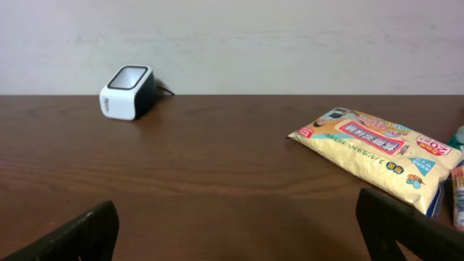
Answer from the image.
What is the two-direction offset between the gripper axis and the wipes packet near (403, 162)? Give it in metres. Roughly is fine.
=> right by 0.23 metres, then down by 0.10 metres
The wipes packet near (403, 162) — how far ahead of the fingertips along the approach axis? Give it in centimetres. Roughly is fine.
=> 19 centimetres
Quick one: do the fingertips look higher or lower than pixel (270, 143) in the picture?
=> lower
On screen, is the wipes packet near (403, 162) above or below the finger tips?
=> above
